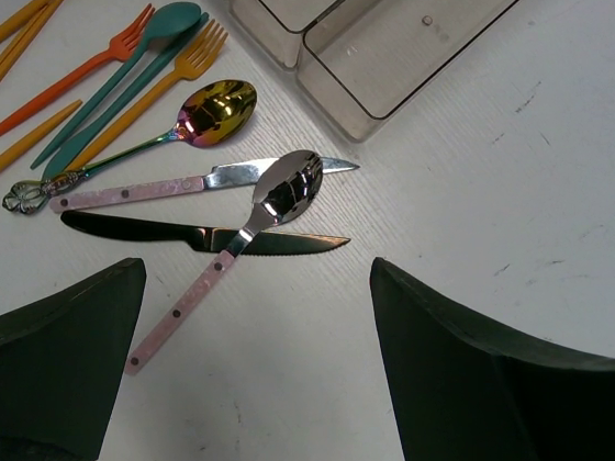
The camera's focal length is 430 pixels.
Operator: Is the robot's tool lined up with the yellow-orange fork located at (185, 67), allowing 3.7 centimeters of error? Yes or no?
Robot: No.
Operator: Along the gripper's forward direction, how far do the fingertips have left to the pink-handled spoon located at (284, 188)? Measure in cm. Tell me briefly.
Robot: Approx. 13.5 centimeters.
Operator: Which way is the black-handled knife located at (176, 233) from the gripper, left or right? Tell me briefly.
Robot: Left, I think.
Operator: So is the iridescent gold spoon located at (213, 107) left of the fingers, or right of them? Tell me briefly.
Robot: The iridescent gold spoon located at (213, 107)? left.
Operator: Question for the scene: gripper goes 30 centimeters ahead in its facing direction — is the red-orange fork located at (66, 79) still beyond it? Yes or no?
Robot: No.
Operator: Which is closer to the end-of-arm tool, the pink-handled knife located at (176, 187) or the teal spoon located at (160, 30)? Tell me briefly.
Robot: My pick is the pink-handled knife.
